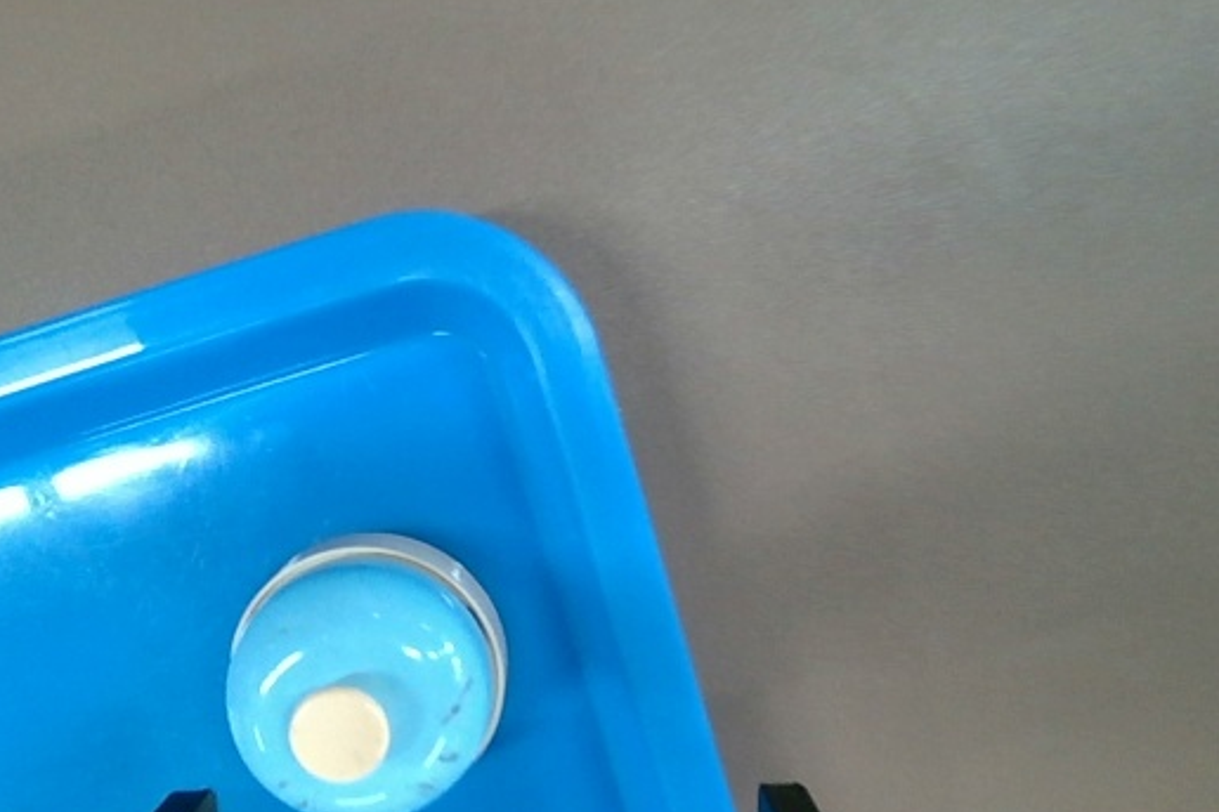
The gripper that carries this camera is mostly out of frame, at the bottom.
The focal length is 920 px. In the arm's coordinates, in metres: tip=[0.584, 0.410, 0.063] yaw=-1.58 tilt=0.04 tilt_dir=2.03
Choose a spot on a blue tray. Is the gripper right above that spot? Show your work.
Blue tray: at (41, 515)
Where the gripper would land: (506, 702)
Gap right in the image ≈ -0.113 m
Gap up in the image ≈ 0.043 m
Image right, in the arm's axes = (cos(yaw), sin(yaw)) = (cos(-1.58), sin(-1.58)) = (-0.009, -1.000)
Image up, in the arm's axes = (-sin(yaw), cos(yaw)) = (1.000, -0.009)
Move = gap right · image right + gap up · image up = -0.113 · (-0.009, -1.000) + 0.043 · (1.000, -0.009) = (0.044, 0.113) m
New position = tip + move = (0.584, 0.410) + (0.044, 0.113) = (0.628, 0.523) m
Distance to move = √(0.044² + 0.113²) = 0.121 m
Lined up (within 0.02 m)? 0.121 ≥ 0.02, so no
